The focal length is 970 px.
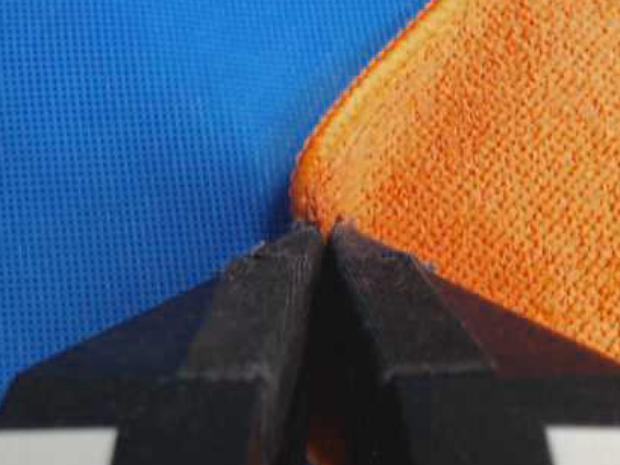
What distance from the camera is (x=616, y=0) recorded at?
7.43 inches

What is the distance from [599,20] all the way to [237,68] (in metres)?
0.073

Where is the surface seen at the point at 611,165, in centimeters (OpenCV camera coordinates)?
(5.6, -1.2, 18.1)

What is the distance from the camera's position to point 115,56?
6.64 inches

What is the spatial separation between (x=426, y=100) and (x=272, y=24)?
32 mm

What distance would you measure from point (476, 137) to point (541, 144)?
0.041ft

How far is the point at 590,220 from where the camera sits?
17.8 centimetres

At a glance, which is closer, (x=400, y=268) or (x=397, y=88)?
(x=400, y=268)

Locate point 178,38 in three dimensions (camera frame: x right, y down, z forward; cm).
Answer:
(-2.4, -3.5, 17.1)

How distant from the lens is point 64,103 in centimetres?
16.5

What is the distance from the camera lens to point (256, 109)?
168 millimetres

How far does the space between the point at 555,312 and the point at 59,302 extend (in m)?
0.087

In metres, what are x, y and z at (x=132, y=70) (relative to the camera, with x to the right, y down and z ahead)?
(-0.031, -0.029, 0.168)

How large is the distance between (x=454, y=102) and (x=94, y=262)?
0.073m

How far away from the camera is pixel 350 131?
6.94 inches

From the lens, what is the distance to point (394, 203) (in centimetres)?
17.6

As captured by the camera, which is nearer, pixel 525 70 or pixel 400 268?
pixel 400 268

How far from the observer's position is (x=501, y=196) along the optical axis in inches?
7.00

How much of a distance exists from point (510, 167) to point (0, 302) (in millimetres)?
93

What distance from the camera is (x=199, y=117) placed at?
0.167 meters
